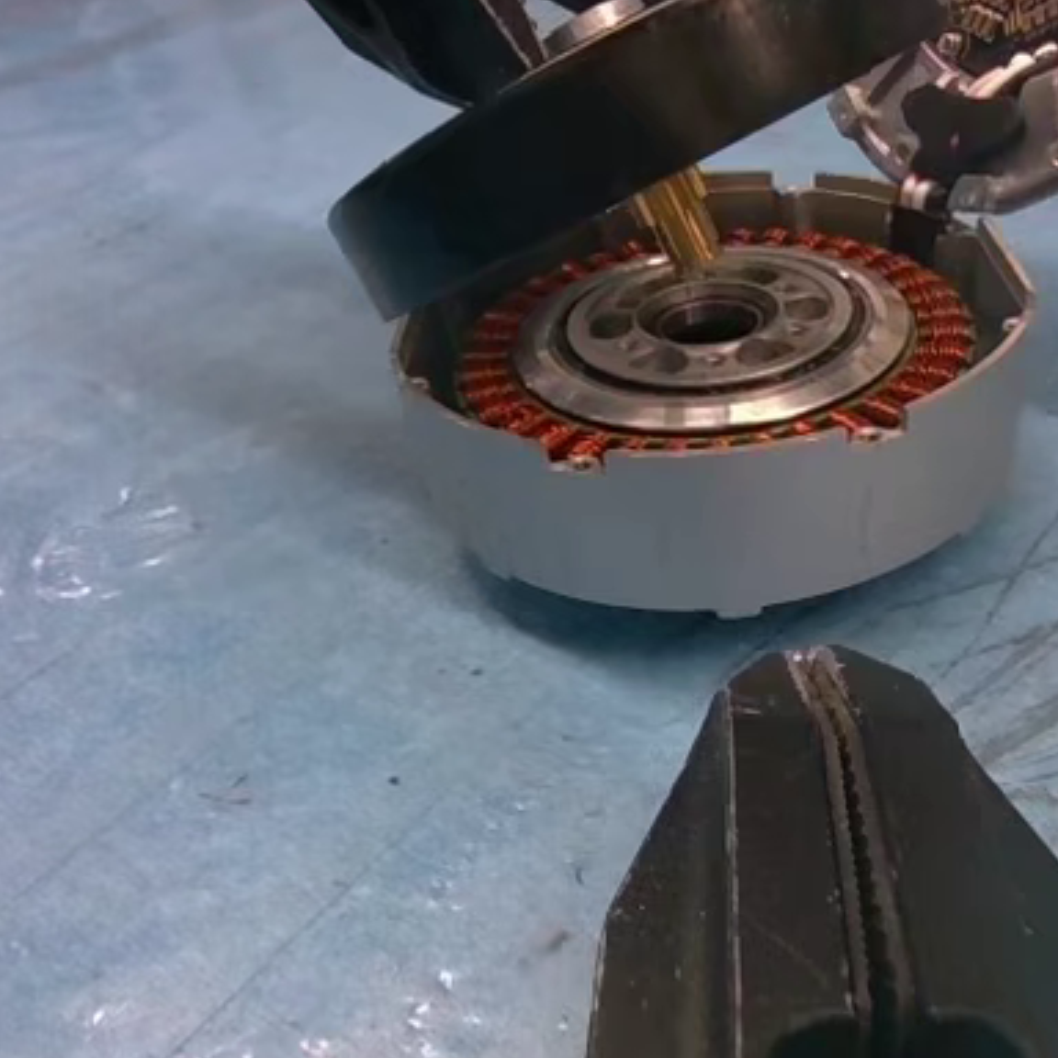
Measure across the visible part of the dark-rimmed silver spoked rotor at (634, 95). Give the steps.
Real span: about 1.6 cm
Edges: (602, 35), (676, 173)
Apparent span = sqrt((676 - 602)^2 + (173 - 35)^2) = 157 px
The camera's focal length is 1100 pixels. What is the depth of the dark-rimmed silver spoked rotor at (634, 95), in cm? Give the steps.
Depth = focal length * real span / apparent span = 1100 * 1.6 / 157 = 11.2 cm
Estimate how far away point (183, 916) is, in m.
0.128
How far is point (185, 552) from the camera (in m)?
0.184
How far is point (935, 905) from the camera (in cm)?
6.7
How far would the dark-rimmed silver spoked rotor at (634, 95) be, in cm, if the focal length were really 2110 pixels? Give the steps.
Depth = focal length * real span / apparent span = 2110 * 1.6 / 157 = 21.5 cm
